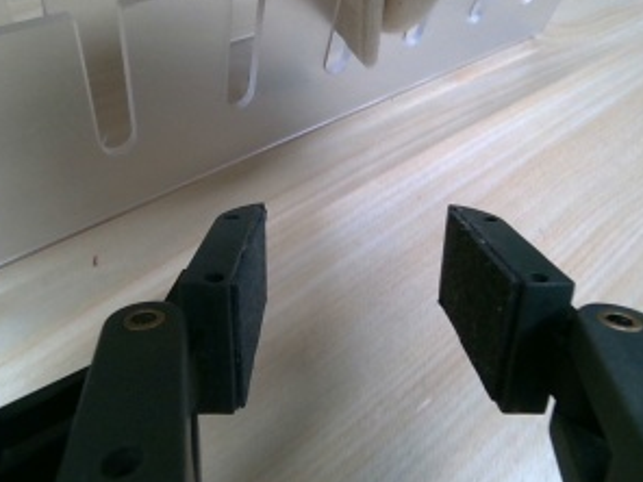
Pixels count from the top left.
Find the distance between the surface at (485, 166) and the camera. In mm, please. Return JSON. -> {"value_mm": 196}
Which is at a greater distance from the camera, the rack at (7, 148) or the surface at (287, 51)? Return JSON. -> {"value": "surface at (287, 51)"}
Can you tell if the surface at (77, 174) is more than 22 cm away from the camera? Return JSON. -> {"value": false}
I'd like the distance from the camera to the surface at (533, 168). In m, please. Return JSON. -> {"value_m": 0.20}
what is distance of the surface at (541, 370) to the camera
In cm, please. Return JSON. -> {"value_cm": 8}
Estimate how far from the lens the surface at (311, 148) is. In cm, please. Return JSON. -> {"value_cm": 19}
